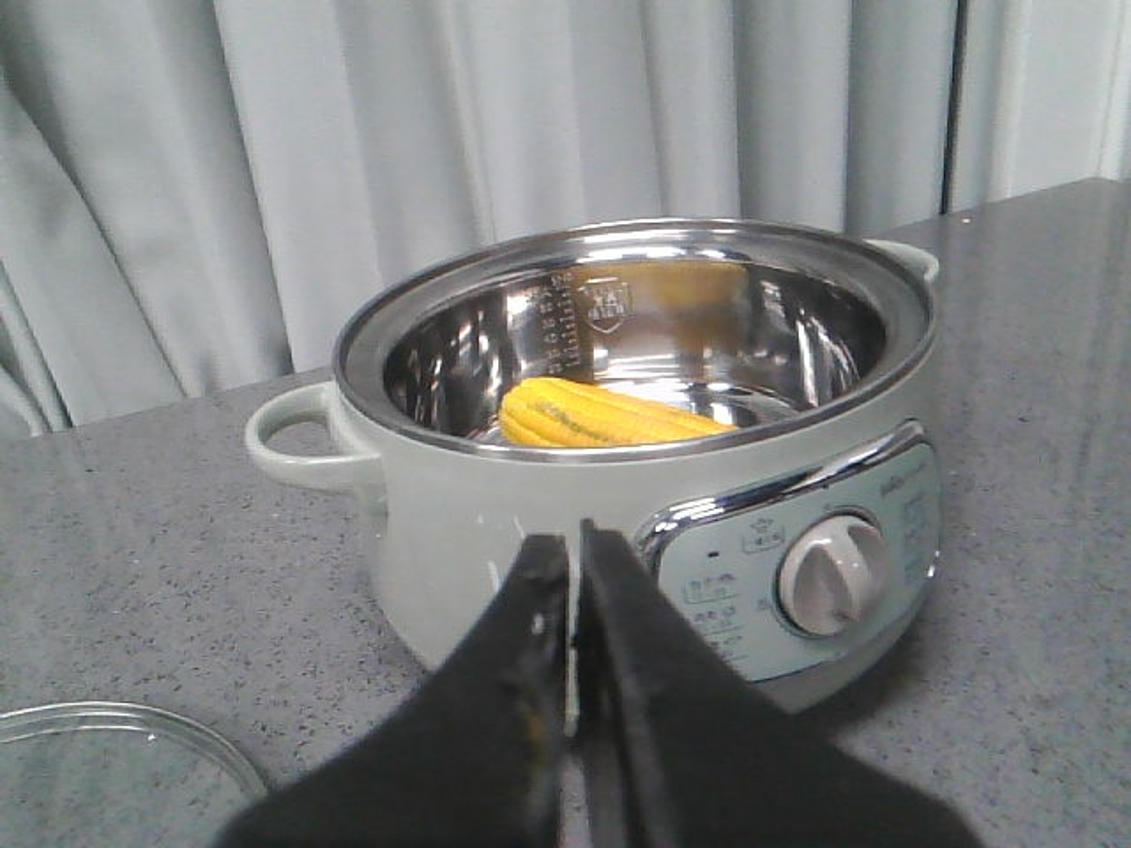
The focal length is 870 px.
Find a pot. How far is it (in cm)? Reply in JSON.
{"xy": [787, 529], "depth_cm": 26.6}
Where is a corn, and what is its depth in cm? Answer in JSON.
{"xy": [548, 410], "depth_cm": 39.8}
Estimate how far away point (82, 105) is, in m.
0.593
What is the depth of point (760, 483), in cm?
26.3
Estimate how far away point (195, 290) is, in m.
0.653
